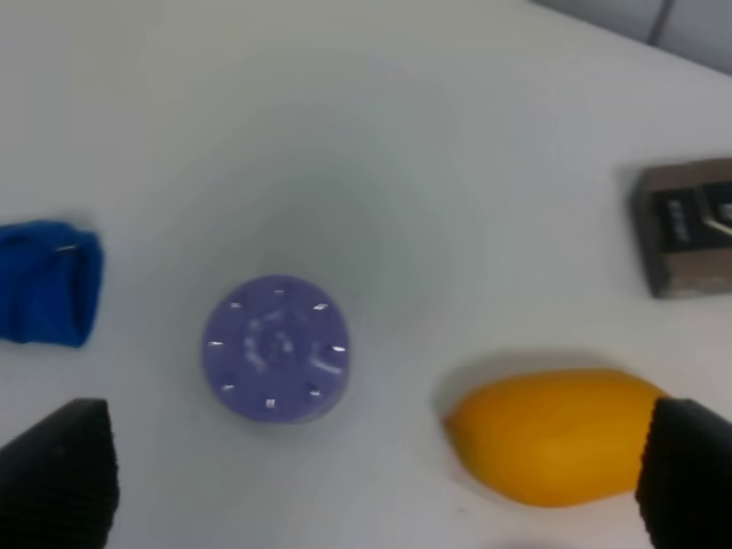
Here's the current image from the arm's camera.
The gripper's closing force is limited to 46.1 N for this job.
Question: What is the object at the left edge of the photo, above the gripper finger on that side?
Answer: It appears to be a piece of folded blue fabric.

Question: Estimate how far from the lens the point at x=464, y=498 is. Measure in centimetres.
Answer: 36.2

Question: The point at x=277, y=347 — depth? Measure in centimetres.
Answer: 34.3

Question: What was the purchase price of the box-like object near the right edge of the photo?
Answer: The purchase price cannot be determined from the photo.

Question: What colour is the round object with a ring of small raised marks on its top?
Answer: Purple.

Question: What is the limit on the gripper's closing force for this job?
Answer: 46.1 N.

